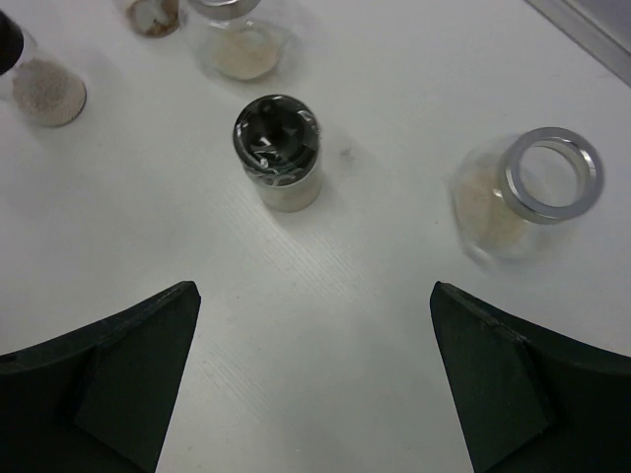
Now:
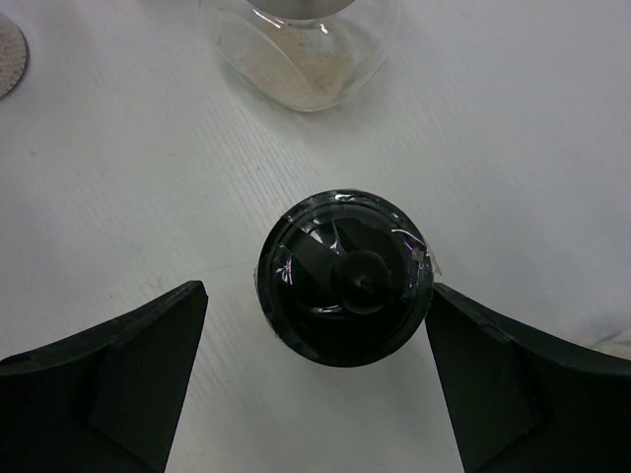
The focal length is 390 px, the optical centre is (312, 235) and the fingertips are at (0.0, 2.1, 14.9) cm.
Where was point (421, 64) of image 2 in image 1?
[319, 36]
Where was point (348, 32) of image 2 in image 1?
[269, 29]
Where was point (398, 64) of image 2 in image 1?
[305, 40]
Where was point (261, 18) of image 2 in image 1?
[215, 26]
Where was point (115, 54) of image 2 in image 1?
[136, 76]
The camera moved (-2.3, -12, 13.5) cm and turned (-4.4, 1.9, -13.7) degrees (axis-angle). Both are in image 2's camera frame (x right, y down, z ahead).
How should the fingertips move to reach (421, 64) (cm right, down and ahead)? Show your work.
Match in image 1: (319, 36)
Lens distortion: small
Without the rotation = (319, 36) rotated by (4.4, -1.9, 13.7) degrees = (359, 4)
Shift in x = 359 − 421 = -62 px
Pixels from centre = 359 − 312 = 47 px
Depth = (focal length × move right − pixels from centre × move ahead) ÷ shift = (390 × (-2.3) − 47 × 13.5) ÷ (-62) = (-897 − 634.5) ÷ (-62) = -1531.5 ÷ (-62) = 24.7 cm
Right of the camera = (x − centre x) × depth ÷ focal length = (421 − 312) × 24.7 ÷ 390 = 6.9 cm
Down from the camera = (y − centre y) × depth ÷ focal length = (64 − 235) × 24.7 ÷ 390 = -10.8 cm
Offset = (right, down, depth) − fingertips = (6.9, -10.8, 24.7) − (0.0, 2.1, 14.9) = (6.9, -12.9, 9.8) cm
Would the fingertips close on that exact spot? no
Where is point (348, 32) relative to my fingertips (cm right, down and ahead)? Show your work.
Match in image 1: (269, 29)
Lens distortion: small
Without the rotation = (269, 29) rotated by (4.4, -1.9, 13.7) degrees = (310, -17)
Shift in y = -17 − 32 = -49 px
Pixels from centre = -17 − 235 = -252 px
Depth = (focal length × move down − pixels from centre × move ahead) ÷ shift = (390 × (-12) − (-252) × 13.5) ÷ (-49) = (-4680 − (-3402)) ÷ (-49) = -1278 ÷ (-49) = 26.1 cm
Right of the camera = (x − centre x) × depth ÷ focal length = (348 − 312) × 26.1 ÷ 390 = 2.4 cm
Down from the camera = (y − centre y) × depth ÷ focal length = (32 − 235) × 26.1 ÷ 390 = -13.6 cm
Offset = (right, down, depth) − fingertips = (2.4, -13.6, 26.1) − (0.0, 2.1, 14.9) = (2.4, -15.7, 11.2) cm
Would the fingertips close on that exact spot? no
